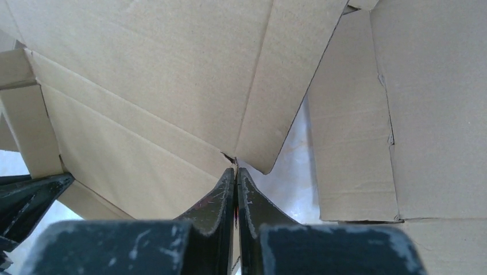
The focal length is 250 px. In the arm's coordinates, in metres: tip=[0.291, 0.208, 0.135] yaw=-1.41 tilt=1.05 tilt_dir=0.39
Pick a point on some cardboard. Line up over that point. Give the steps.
Cardboard: pixel (349, 110)
Spot straight below the gripper: (280, 173)
Gap right in the picture ≈ 0.068 m
Gap up in the picture ≈ 0.054 m
Picture right, in the arm's axes = (cos(yaw), sin(yaw)) = (cos(-1.41), sin(-1.41)) = (0.160, -0.987)
Picture up, in the arm's axes = (-sin(yaw), cos(yaw)) = (0.987, 0.160)
Move = gap right × picture right + gap up × picture up = 0.068 × (0.160, -0.987) + 0.054 × (0.987, 0.160) = (0.064, -0.058) m
Target = tip + move = (0.291, 0.208) + (0.064, -0.058) = (0.355, 0.150) m
Length of the move = √(0.064² + (-0.058)²) = 0.086 m
Lined up already (within 0.02 m)? 0.086 ≥ 0.02, so no
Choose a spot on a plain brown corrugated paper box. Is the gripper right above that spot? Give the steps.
Plain brown corrugated paper box: pixel (420, 87)
Spot straight below the gripper: (280, 173)
Gap right in the picture ≈ 0.123 m
Gap up in the picture ≈ 0.070 m
Picture right, in the arm's axes = (cos(yaw), sin(yaw)) = (cos(-1.41), sin(-1.41)) = (0.160, -0.987)
Picture up, in the arm's axes = (-sin(yaw), cos(yaw)) = (0.987, 0.160)
Move = gap right × picture right + gap up × picture up = 0.123 × (0.160, -0.987) + 0.070 × (0.987, 0.160) = (0.089, -0.110) m
Target = tip + move = (0.291, 0.208) + (0.089, -0.110) = (0.380, 0.098) m
Length of the move = √(0.089² + (-0.110)²) = 0.141 m
Lined up (within 0.02 m)? 0.141 ≥ 0.02, so no
